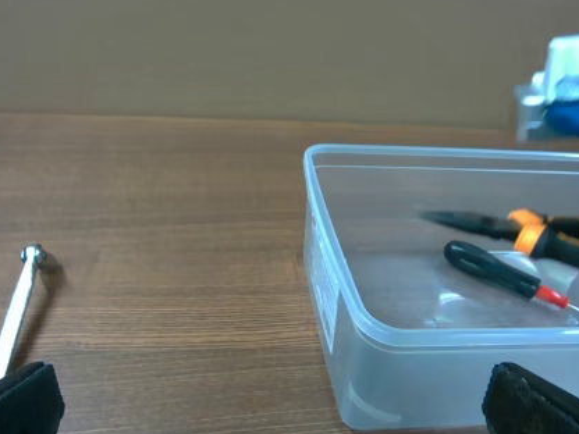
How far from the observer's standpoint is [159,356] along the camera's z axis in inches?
11.27

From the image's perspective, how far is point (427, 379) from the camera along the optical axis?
0.719 feet

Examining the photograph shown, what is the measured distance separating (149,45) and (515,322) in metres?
0.486

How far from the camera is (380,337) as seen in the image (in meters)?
0.197

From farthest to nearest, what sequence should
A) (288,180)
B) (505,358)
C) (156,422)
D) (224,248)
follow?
(288,180), (224,248), (156,422), (505,358)

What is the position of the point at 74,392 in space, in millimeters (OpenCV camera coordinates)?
(-127, 104, 259)

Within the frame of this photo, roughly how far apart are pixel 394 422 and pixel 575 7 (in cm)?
58.3

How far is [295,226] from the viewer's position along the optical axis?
0.418m

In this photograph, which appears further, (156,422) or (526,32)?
(526,32)

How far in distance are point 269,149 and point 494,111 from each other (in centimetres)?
34.3

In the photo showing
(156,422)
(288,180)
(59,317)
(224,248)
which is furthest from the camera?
(288,180)

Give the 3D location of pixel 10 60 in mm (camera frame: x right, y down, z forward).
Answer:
(-334, -187, 529)

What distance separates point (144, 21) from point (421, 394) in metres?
0.495

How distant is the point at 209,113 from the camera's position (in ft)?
1.964

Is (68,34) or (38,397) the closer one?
(38,397)

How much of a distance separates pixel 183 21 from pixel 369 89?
0.252 meters

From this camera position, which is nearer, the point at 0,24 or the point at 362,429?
the point at 362,429

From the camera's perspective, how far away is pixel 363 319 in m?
0.201

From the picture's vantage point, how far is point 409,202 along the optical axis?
1.199 ft

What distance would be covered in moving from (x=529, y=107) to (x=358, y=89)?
15.37 inches

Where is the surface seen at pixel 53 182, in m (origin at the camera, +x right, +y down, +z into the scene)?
(-0.233, -0.034, 0.438)

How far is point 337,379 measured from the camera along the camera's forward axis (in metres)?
0.265

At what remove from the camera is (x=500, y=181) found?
1.198 feet
